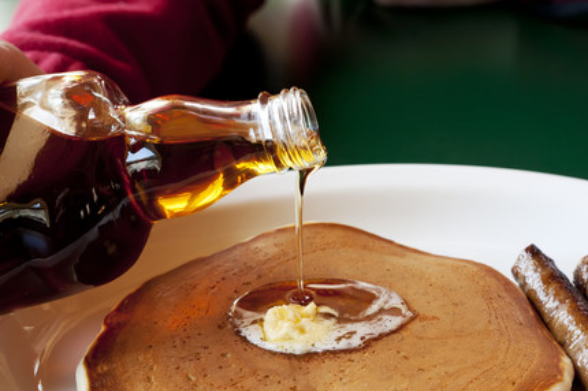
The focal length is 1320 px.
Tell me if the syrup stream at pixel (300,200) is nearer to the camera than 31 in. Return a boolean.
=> true
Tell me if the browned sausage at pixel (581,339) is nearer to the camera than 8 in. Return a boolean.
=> false
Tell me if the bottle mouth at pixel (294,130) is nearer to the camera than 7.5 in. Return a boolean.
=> false
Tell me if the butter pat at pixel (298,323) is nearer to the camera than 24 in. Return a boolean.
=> true
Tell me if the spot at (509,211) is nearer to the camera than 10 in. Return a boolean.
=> false
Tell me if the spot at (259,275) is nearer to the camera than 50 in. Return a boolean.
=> true
